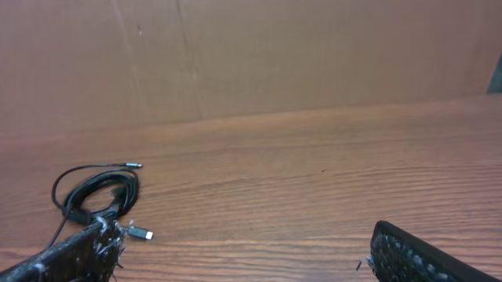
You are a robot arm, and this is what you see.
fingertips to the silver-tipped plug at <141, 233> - 0.286 meters
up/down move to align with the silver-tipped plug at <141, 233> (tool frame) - down 0.176 meters
